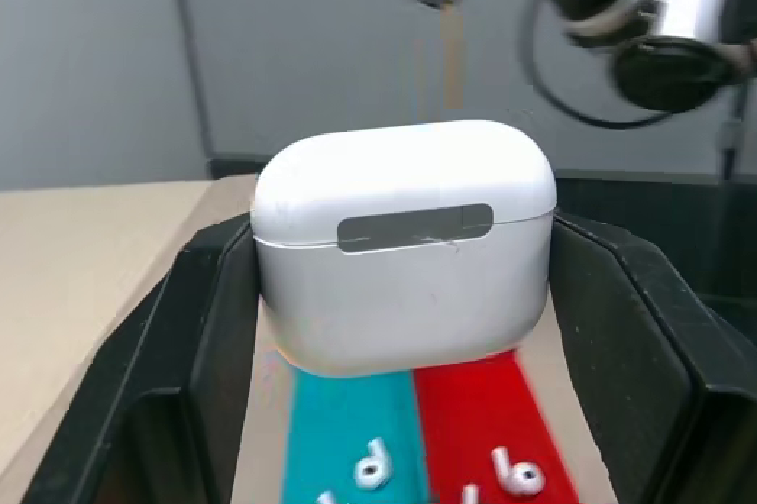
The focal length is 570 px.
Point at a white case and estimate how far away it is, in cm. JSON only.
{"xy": [358, 306], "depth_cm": 9.1}
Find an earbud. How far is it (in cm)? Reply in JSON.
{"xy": [523, 480], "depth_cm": 27.5}
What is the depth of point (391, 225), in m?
0.09
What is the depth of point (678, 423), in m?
0.06
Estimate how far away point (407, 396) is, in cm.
33.8
